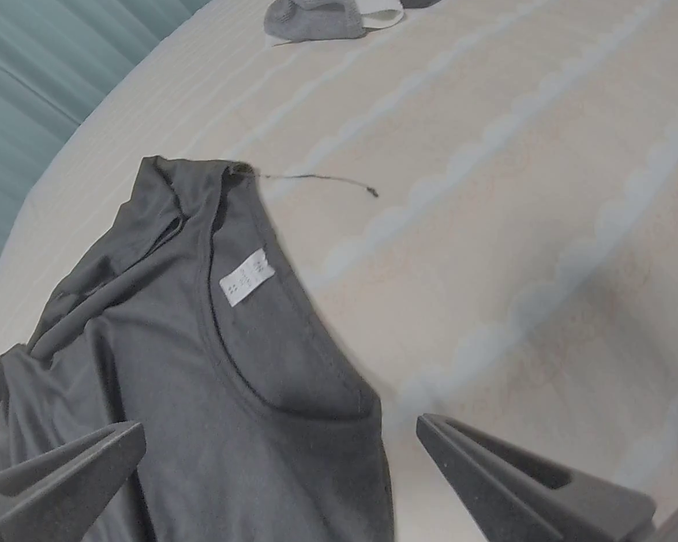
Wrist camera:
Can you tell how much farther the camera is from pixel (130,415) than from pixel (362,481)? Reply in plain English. The extra depth of pixel (130,415) over pixel (362,481) is 5.6 centimeters.
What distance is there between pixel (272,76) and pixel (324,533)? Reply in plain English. Straight-line distance, pixel (272,76) to pixel (324,533): 35.5 centimeters.
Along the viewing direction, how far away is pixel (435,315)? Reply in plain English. Pixel (435,315) appears at a camera distance of 12.7 centimeters.
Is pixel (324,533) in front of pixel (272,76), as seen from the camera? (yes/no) Yes.
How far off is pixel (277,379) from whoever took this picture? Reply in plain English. Looking through the camera, pixel (277,379) is about 13.6 centimeters away.
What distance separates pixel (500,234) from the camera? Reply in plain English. Looking through the camera, pixel (500,234) is about 13.0 centimeters away.
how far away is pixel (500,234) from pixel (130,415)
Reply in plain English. distance from pixel (130,415) to pixel (500,234) is roughly 24.2 centimeters
